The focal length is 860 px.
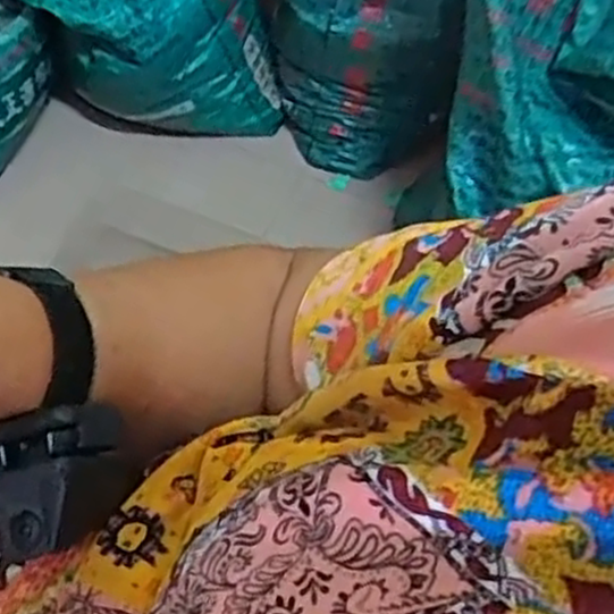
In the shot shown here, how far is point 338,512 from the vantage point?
8.97 inches

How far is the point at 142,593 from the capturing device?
269 millimetres

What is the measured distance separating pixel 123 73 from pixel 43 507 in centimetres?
94.6

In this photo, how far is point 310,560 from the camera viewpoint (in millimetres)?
225

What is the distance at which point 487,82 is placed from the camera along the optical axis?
0.838 metres

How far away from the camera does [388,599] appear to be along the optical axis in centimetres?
20.8

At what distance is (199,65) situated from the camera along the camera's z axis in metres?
1.136

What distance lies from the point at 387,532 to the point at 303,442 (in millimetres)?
61

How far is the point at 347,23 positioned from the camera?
111.8 cm

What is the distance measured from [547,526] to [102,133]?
44.11 inches

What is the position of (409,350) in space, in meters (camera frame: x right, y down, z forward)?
(0.030, 0.013, 0.275)

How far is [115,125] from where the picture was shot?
48.66 inches

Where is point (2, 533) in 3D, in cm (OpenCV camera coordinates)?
(-9.1, 6.7, 24.5)

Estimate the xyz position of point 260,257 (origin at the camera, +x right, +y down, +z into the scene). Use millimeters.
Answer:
(-23, -23, 392)

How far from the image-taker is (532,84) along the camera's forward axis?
922mm
